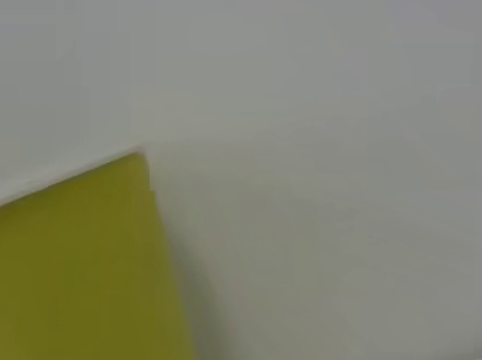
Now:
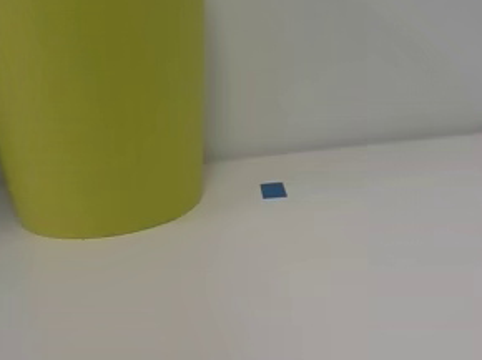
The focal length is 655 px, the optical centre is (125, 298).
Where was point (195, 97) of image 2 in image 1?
out of view
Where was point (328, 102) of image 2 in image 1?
[369, 332]
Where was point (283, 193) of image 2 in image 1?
out of view
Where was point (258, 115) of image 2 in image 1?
out of view
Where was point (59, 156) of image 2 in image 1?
out of view
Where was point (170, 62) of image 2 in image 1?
out of view
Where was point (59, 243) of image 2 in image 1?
out of view
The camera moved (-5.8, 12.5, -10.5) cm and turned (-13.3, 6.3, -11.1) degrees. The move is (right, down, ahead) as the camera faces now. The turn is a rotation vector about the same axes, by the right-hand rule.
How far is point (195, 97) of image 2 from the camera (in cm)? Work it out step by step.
Same point in image 1: out of view, so can't triangulate
Depth ≈ 48.3 cm
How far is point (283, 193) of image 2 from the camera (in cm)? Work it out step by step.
Same point in image 1: out of view, so can't triangulate
Depth ≈ 52.7 cm
